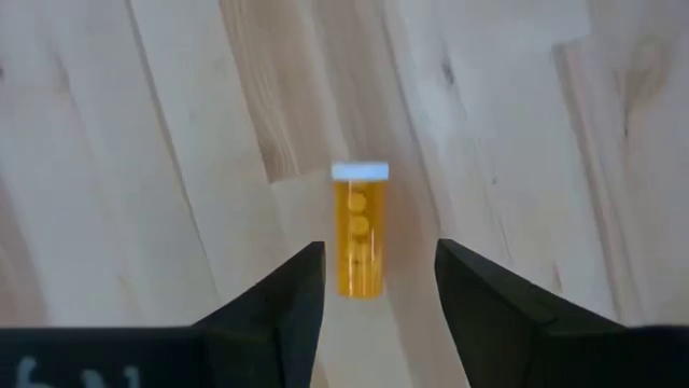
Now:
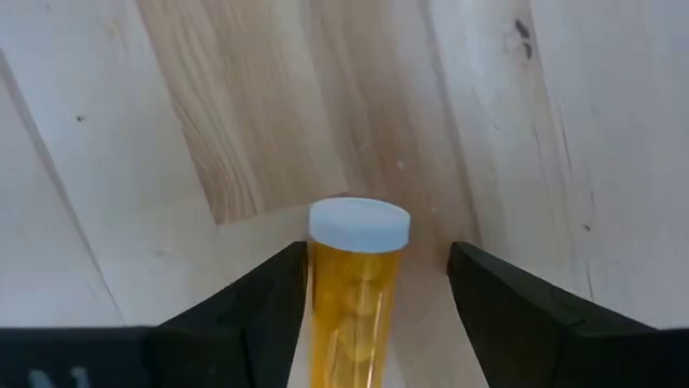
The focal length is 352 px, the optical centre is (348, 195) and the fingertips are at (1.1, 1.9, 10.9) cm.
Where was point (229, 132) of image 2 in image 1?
[278, 117]
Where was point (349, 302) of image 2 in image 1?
[352, 228]
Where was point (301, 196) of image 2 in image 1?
[322, 165]
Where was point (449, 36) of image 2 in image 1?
[407, 75]
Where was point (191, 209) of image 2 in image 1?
[252, 167]
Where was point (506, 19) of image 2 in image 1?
[437, 65]
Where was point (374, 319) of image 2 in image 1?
[370, 241]
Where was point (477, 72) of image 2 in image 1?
[423, 96]
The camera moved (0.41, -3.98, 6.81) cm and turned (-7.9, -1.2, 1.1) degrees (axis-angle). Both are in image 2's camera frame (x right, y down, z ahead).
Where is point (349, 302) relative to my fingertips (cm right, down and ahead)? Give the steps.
Match in image 1: (352, 228)
Lens distortion: small
Without the rotation = (352, 228) rotated by (7.9, 1.2, -1.1) degrees = (360, 179)
Parallax in y = 179 - 302 = -123 px
Pixels from centre = 179 - 195 = -16 px
Depth = (focal length * move down - pixels from centre * move ahead) / parallax = (352 * (-3.98) - (-16) * 6.81) / (-123) = (-1400.96 - (-108.96)) / (-123) = -1292 / (-123) = 10.5 cm
Right of the camera = (x - centre x) * depth / focal length = (349 - 348) * 10.5 / 352 = 0.0 cm
Down from the camera = (y - centre y) * depth / focal length = (302 - 195) * 10.5 / 352 = 3.2 cm
Offset = (right, down, depth) - fingertips = (0.0, 3.2, 10.5) - (1.1, 1.9, 10.9) = (-1.1, 1.3, -0.4) cm
If I closed now, would that point be between the fingertips? maybe
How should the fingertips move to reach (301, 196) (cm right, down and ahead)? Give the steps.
Match in image 1: (322, 165)
Lens distortion: small
Without the rotation = (322, 165) rotated by (7.9, 1.2, -1.1) degrees = (328, 116)
Parallax in y = 116 - 196 = -80 px
Pixels from centre = 116 - 195 = -79 px
Depth = (focal length * move down - pixels from centre * move ahead) / parallax = (352 * (-3.98) - (-79) * 6.81) / (-80) = (-1400.96 - (-537.99)) / (-80) = -862.97 / (-80) = 10.8 cm
Right of the camera = (x - centre x) * depth / focal length = (301 - 348) * 10.8 / 352 = -1.4 cm
Down from the camera = (y - centre y) * depth / focal length = (196 - 195) * 10.8 / 352 = 0.0 cm
Offset = (right, down, depth) - fingertips = (-1.4, 0.0, 10.8) - (1.1, 1.9, 10.9) = (-2.5, -1.9, -0.1) cm
If I closed now, would that point be between the fingertips? maybe
